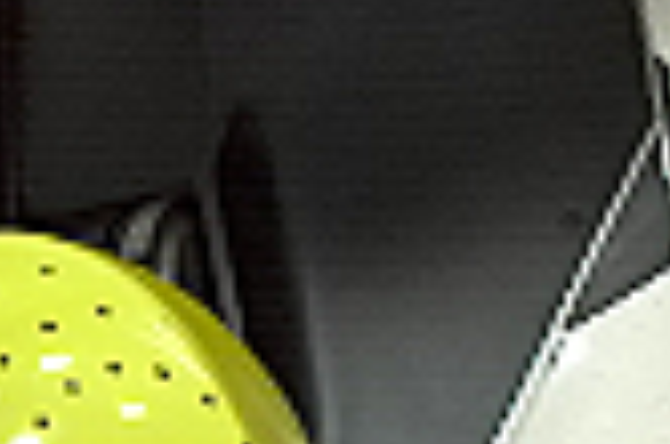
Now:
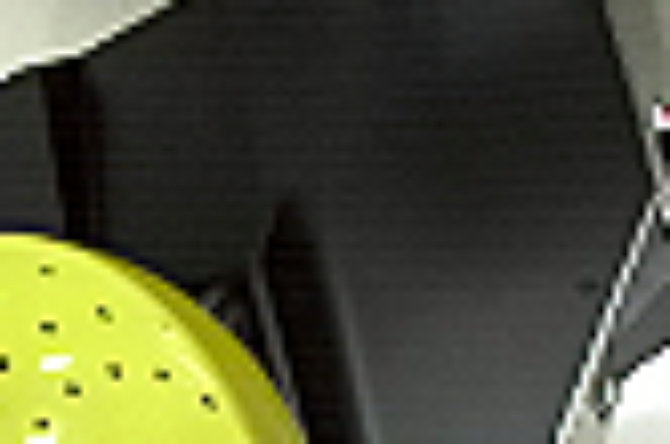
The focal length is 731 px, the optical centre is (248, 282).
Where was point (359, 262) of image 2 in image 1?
[322, 182]
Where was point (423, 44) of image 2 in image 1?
out of view
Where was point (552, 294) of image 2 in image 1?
[532, 228]
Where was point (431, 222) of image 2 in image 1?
[406, 142]
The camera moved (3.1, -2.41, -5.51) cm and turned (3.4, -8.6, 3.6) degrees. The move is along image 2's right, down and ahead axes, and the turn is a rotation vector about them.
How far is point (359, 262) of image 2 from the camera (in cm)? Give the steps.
Same point in image 1: (322, 182)
Lens distortion: small
Corrected for the turn = (322, 182) rotated by (-3.4, 8.6, -3.6) degrees = (429, 216)
Shift in x = 429 - 359 = 70 px
Pixels from centre = 429 - 248 = 181 px
Depth = (focal length * move right - pixels from centre * move ahead) / shift = (731 * 3.1 - 181 * (-5.51)) / 70 = (2266.1 - (-997.31)) / 70 = 3263.41 / 70 = 46.6 cm
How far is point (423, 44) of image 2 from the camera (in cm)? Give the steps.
Same point in image 1: out of view, so can't triangulate
Estimated depth ≈ 45.3 cm
